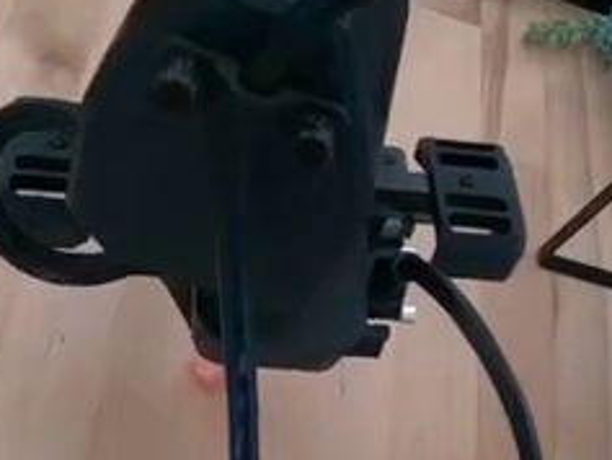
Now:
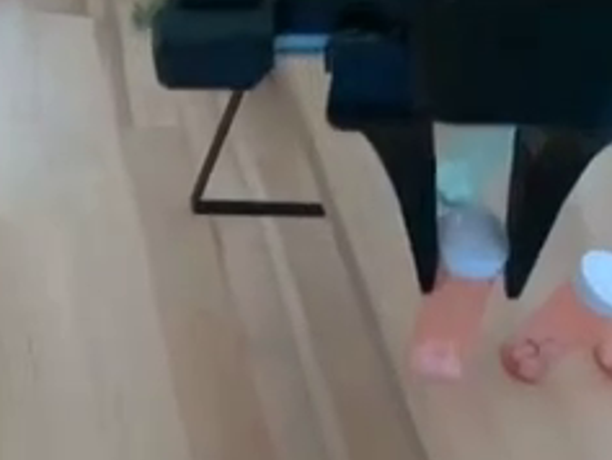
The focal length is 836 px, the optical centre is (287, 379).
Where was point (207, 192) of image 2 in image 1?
[562, 248]
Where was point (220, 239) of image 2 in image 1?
[559, 298]
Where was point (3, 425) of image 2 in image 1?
[297, 440]
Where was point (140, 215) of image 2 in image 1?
hidden
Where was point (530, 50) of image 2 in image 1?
moved
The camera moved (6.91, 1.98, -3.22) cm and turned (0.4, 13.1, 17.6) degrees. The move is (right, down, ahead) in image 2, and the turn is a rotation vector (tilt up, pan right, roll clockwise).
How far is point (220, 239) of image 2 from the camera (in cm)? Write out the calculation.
Match in image 1: (559, 298)
Lens distortion: small
Without the rotation = (559, 298) rotated by (-0.4, -13.1, -17.6) degrees = (328, 260)
Parallax in x = 328 - 220 = 108 px
Pixels from centre = 328 - 287 = 41 px
Depth = (focal length * move right - pixels from centre * move ahead) / parallax = (836 * 6.91 - 41 * (-3.22)) / 108 = (5776.76 - (-132.02)) / 108 = 5908.78 / 108 = 54.7 cm
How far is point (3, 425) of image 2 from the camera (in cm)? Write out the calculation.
Match in image 1: (297, 440)
Lens distortion: small
Without the rotation = (297, 440) rotated by (-0.4, -13.1, -17.6) degrees = (126, 471)
Parallax in x = 126 - 3 = 123 px
Pixels from centre = 126 - 287 = -161 px
Depth = (focal length * move right - pixels from centre * move ahead) / parallax = (836 * 6.91 - (-161) * (-3.22)) / 123 = (5776.76 - 518.42) / 123 = 5258.34 / 123 = 42.8 cm
